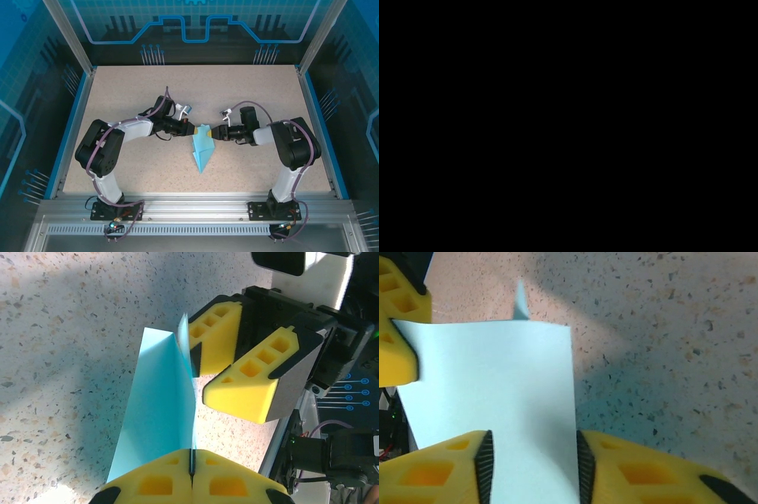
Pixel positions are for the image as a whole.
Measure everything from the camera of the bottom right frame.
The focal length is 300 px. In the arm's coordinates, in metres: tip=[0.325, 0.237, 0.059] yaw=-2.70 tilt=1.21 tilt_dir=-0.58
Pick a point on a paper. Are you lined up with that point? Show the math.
Paper: pixel (498, 378)
Spot straight below the gripper: (534, 444)
Gap right in the picture ≈ 0.000 m
Gap up in the picture ≈ 0.019 m
Picture right, in the arm's axes = (cos(yaw), sin(yaw)) = (cos(-2.70), sin(-2.70)) = (-0.904, -0.427)
Picture up, in the arm's axes = (-sin(yaw), cos(yaw)) = (0.427, -0.904)
Move = gap right × picture right + gap up × picture up = 0.000 × (-0.904, -0.427) + 0.019 × (0.427, -0.904) = (0.008, -0.017) m
Goal = tip + move = (0.325, 0.237) + (0.008, -0.017) = (0.333, 0.220) m
Length of the move = √(0.008² + (-0.017)²) = 0.019 m
Lined up (within 0.02 m)? 0.019 < 0.02, so yes
